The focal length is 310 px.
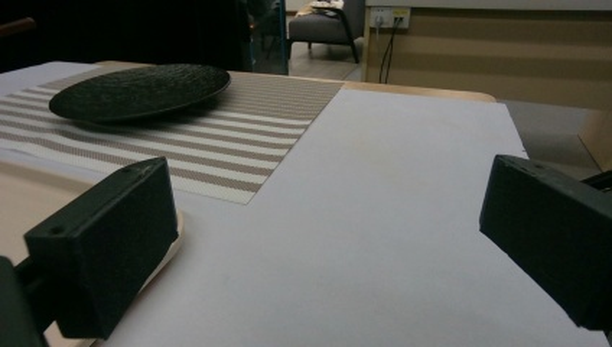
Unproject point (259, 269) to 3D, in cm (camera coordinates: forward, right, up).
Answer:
(17.9, -2.6, -5.4)

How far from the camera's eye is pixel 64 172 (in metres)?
0.275

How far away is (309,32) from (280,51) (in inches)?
44.07

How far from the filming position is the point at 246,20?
1.576m

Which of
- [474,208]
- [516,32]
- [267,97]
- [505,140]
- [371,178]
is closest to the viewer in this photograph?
[474,208]

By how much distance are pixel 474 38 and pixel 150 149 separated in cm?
150.1

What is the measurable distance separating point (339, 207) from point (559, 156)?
6.245ft

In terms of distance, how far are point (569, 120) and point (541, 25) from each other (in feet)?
3.319

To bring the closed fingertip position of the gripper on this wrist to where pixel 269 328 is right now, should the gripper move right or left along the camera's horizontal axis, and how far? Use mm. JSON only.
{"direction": "left", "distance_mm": 26}

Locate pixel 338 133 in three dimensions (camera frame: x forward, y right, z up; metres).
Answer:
(0.322, 0.035, 0.042)

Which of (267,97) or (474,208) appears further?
(267,97)

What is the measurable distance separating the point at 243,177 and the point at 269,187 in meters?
0.027

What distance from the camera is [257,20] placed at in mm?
1711

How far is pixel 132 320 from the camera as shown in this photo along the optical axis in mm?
155

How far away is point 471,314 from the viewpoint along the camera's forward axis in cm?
15.2

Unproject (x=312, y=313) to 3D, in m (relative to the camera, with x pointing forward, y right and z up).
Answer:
(0.156, 0.004, -0.069)

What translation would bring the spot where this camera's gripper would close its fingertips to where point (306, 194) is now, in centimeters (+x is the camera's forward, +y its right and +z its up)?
(12.5, -0.7, -0.7)

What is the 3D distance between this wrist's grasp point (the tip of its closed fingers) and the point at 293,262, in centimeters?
8.4

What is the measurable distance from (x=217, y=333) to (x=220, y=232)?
0.070m

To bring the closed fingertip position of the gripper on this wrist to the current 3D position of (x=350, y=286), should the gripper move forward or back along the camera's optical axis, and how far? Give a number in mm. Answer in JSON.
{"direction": "forward", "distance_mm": 55}

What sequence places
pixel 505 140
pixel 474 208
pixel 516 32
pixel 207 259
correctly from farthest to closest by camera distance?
pixel 516 32 → pixel 505 140 → pixel 474 208 → pixel 207 259

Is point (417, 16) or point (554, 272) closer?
point (554, 272)

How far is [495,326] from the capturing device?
5.79 inches

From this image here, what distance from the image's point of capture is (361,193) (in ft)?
0.780

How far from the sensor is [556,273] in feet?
0.231

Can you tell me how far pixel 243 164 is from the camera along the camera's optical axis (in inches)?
10.92

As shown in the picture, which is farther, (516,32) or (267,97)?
(516,32)
